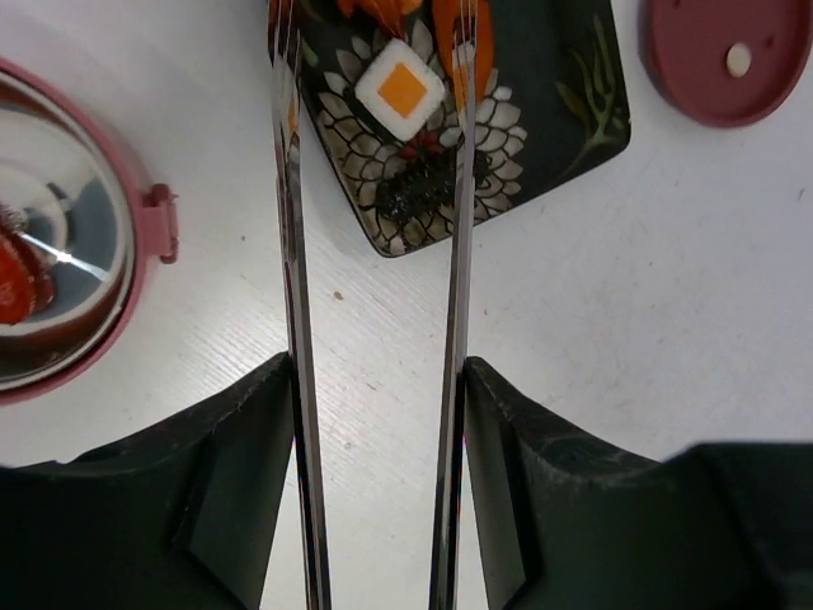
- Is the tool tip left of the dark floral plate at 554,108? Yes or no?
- Yes.
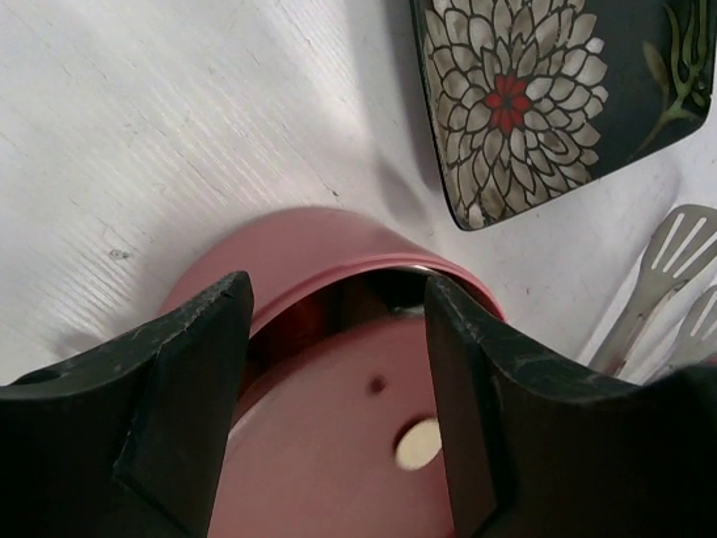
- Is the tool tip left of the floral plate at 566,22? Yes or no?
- Yes.
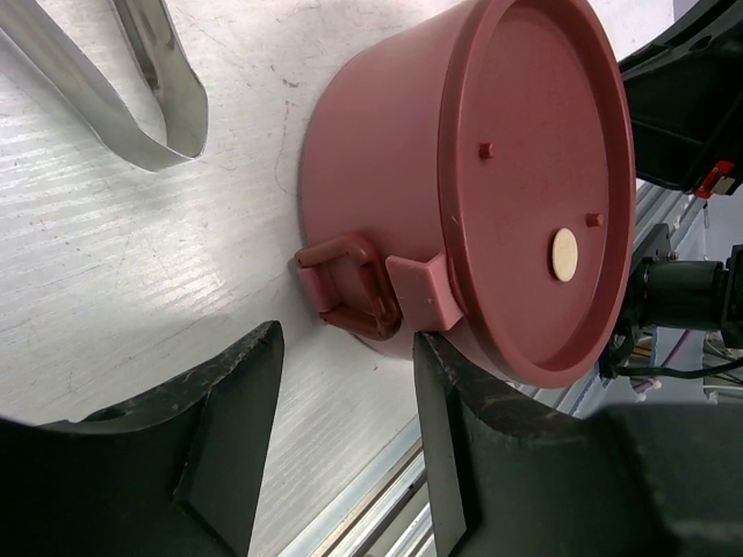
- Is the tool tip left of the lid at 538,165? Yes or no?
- Yes.
